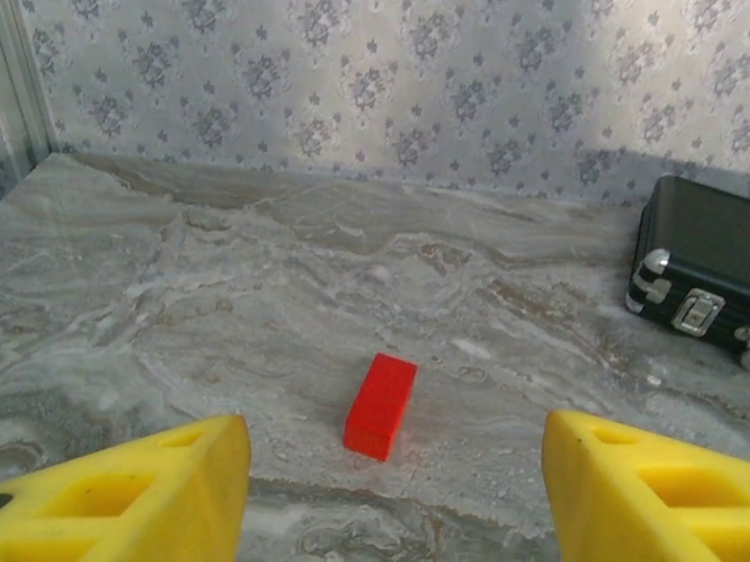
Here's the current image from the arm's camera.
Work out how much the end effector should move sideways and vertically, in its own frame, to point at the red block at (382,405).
0.6 centimetres to the left / 15.4 centimetres down
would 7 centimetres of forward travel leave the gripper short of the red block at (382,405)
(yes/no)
Yes
